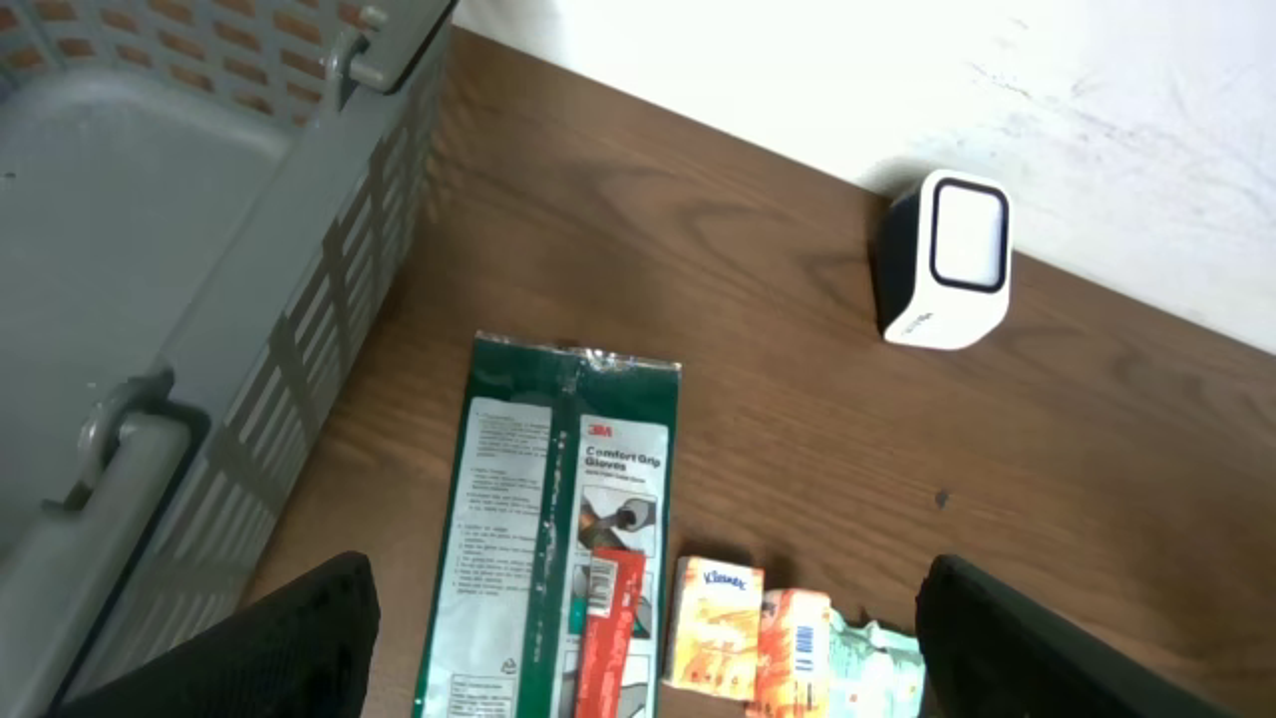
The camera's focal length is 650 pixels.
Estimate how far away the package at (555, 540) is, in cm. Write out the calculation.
True size ≈ 13.3 cm
Edges: (445, 525), (663, 555)
Size in the image = √((663 − 445)² + (555 − 525)²) = 220 px
Distance from the camera = focal length × true size / size in the image = 650 × 13.3 / 220 = 39.3 cm
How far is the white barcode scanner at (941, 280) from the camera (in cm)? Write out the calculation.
True size ≈ 14.1 cm
Edges: (941, 170), (941, 348)
Size in the image = 348 − 170 = 178 px
Distance from the camera = focal length × true size / size in the image = 650 × 14.1 / 178 = 51.5 cm
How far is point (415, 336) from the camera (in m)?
0.421
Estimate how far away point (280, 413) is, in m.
0.232
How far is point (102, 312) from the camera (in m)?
0.353
